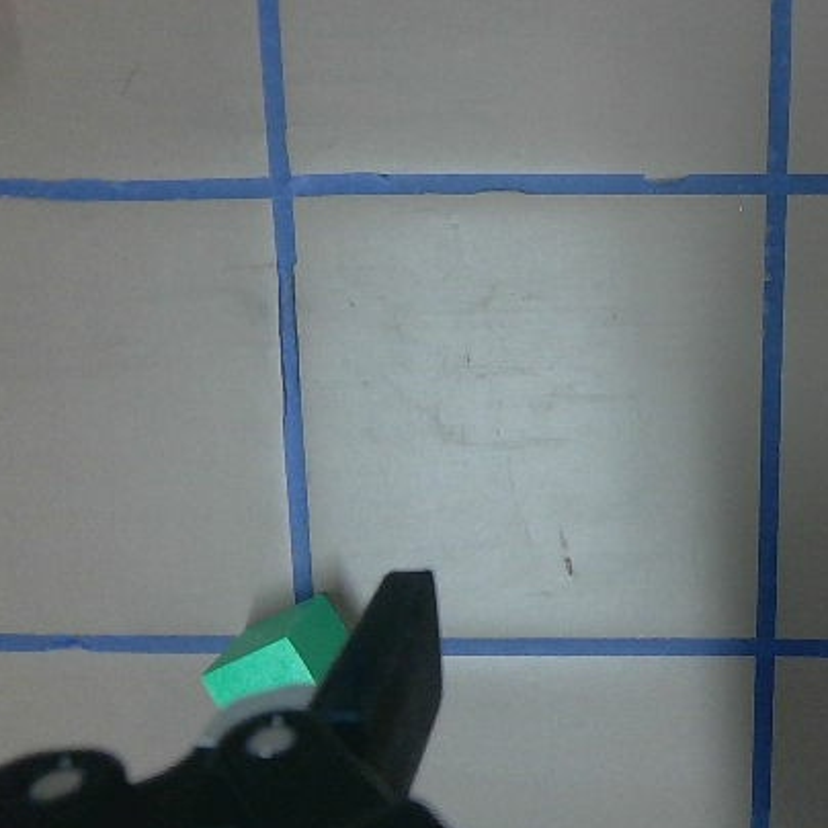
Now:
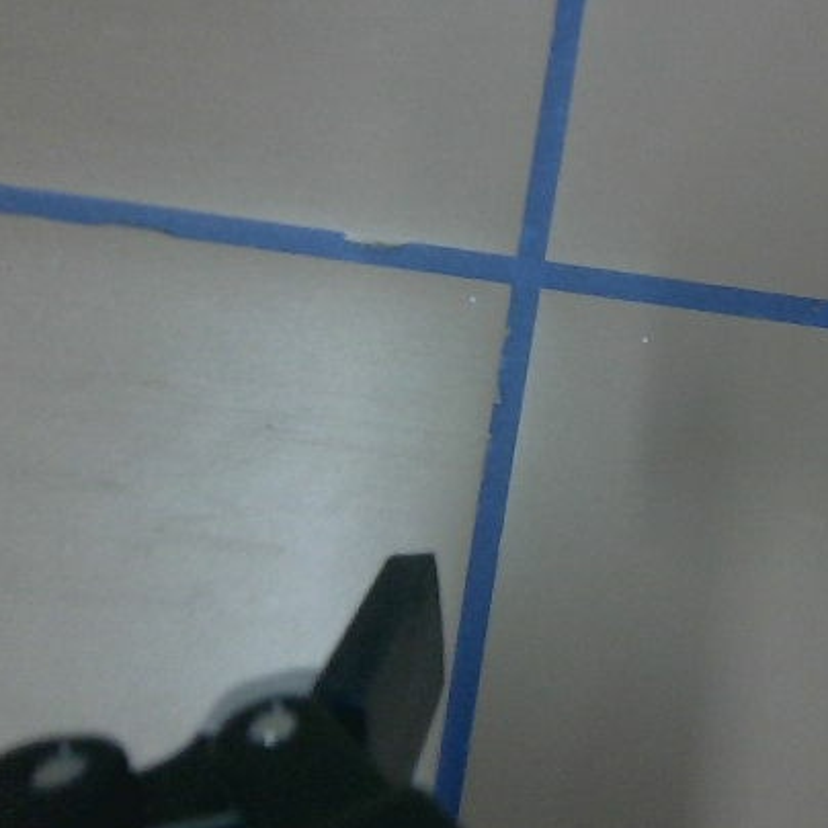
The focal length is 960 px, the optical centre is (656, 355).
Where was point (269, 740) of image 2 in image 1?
on the gripper
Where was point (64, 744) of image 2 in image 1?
on the gripper
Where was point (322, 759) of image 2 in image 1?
on the gripper
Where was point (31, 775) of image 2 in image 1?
on the gripper
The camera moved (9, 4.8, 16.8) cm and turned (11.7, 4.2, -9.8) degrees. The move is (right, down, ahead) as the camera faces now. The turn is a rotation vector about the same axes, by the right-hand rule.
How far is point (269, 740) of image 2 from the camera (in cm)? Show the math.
In image 1: it moves with the camera, so can't triangulate
Depth ≈ 9.7 cm
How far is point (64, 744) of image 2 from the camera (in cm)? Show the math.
In image 1: it moves with the camera, so can't triangulate
Depth ≈ 9.7 cm
